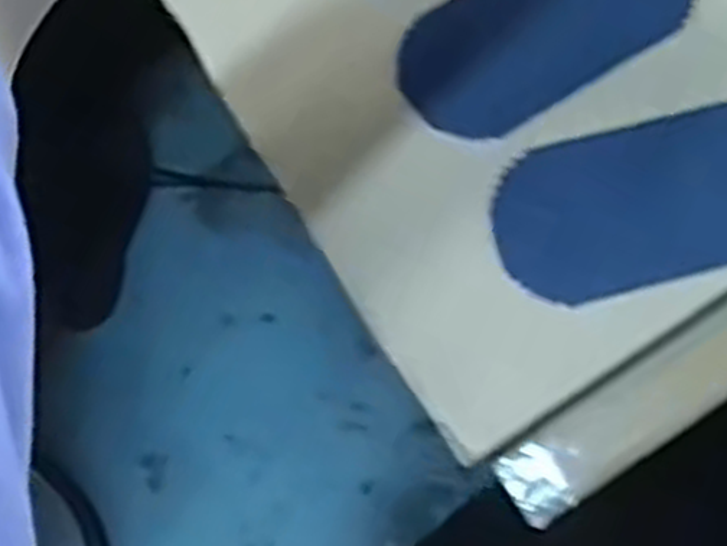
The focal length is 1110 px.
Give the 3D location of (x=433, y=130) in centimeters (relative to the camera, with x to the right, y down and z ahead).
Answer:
(2.8, -5.7, 44.7)

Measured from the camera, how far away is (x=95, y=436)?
4.111 feet

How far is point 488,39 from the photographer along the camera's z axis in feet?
1.496

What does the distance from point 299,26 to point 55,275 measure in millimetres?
645

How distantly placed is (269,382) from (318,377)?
5.6 cm

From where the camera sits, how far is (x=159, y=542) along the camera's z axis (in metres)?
1.193

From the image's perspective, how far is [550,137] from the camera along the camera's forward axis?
44.1cm

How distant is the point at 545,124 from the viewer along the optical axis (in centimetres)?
44.3

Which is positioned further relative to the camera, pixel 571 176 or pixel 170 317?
pixel 170 317

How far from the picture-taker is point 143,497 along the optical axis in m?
1.217

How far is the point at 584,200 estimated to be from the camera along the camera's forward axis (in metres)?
0.431

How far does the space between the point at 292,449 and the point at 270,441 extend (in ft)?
0.088

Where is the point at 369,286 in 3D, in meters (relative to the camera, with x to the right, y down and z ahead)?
(0.003, 0.005, 0.431)

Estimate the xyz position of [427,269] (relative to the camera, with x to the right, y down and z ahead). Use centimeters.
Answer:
(2.5, -0.1, 43.1)

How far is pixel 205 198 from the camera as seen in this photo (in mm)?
1312

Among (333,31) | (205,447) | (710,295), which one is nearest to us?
(710,295)

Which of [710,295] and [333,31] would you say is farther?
[333,31]

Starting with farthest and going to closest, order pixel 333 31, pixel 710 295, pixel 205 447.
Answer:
pixel 205 447, pixel 333 31, pixel 710 295

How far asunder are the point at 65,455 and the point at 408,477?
0.365m

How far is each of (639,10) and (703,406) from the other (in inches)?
6.50

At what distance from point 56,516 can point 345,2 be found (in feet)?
2.644

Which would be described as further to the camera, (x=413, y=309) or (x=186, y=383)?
(x=186, y=383)

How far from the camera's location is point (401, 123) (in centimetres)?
45.0
